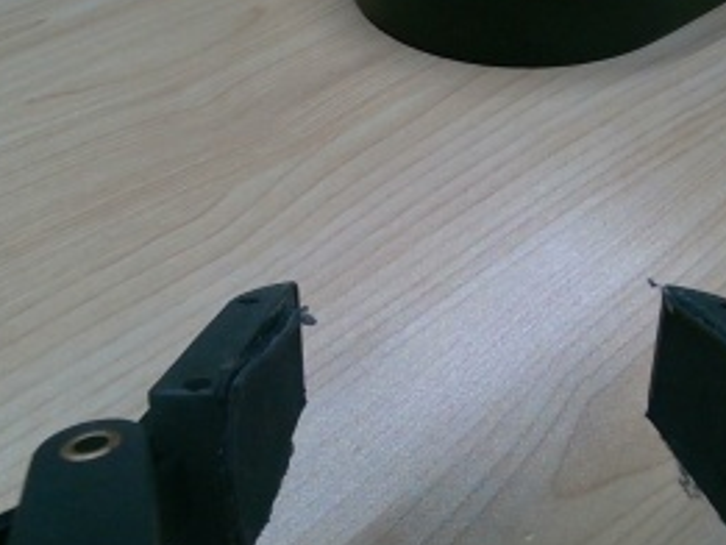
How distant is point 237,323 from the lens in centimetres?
8.7

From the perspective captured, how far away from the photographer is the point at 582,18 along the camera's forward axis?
0.668 feet

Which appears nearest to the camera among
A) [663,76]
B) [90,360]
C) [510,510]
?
[510,510]

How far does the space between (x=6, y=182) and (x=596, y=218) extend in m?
0.19

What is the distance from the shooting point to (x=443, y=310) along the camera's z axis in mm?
157

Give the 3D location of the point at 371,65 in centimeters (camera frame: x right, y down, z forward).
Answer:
(0.4, -7.8, 23.0)

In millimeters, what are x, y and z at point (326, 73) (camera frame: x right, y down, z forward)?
(-13, -74, 230)

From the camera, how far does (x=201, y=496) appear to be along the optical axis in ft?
0.23

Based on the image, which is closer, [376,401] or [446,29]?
[376,401]

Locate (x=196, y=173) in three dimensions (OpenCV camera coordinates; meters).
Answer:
(-0.053, -0.032, 0.203)

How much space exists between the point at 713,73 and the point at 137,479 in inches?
8.86

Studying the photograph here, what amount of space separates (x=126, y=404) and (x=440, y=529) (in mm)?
82

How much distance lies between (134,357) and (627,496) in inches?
4.86

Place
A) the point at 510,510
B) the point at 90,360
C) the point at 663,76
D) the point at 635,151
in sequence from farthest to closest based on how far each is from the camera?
the point at 663,76, the point at 635,151, the point at 90,360, the point at 510,510

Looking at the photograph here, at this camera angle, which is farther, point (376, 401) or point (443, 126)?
point (443, 126)

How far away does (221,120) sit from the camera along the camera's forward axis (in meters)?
0.22

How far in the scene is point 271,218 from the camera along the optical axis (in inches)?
7.33

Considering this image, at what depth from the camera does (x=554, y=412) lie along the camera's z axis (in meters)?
0.14

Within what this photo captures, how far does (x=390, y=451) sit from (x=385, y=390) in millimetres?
15

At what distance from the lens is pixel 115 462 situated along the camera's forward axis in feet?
0.22

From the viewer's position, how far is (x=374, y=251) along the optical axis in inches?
6.80

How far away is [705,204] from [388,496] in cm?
12.3

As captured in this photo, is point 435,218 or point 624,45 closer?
point 435,218
